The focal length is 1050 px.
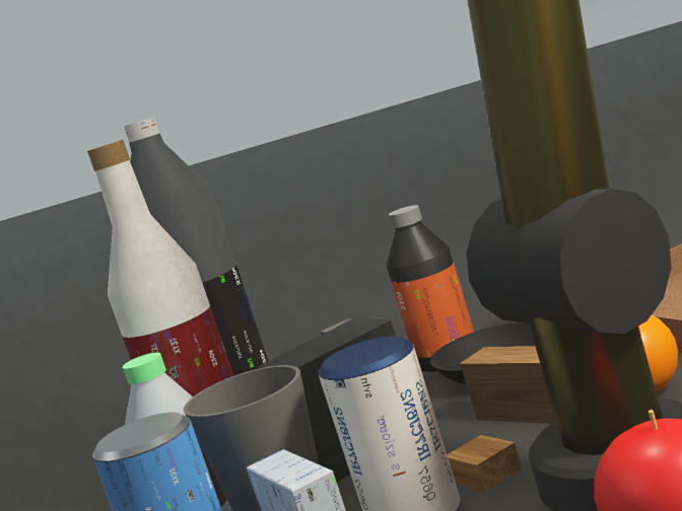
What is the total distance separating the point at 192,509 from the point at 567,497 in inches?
9.20

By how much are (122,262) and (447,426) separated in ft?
0.971

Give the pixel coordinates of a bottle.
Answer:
(425, 286)

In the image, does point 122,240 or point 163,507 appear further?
point 122,240

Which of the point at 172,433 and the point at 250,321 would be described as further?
the point at 250,321

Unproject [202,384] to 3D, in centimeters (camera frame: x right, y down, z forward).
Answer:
(-11.1, 10.4, 84.2)

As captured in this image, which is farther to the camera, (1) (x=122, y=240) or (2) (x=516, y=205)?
(1) (x=122, y=240)

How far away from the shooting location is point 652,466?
53.9 centimetres

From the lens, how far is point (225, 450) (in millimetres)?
708

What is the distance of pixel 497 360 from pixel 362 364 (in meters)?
0.190

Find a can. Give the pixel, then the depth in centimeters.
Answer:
(388,427), 67.2 centimeters

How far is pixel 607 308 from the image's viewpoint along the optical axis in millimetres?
608

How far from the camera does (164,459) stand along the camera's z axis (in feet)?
2.138

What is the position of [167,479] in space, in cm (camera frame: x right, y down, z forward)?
(-10.8, 14.0, 65.3)

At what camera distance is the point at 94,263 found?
2.707 meters

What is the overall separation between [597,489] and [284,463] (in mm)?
195

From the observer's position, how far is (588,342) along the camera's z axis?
2.061ft

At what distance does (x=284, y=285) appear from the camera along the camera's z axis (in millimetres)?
1652

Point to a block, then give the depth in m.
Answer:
(484,462), 0.724 m

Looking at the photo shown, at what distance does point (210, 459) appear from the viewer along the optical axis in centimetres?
72.5
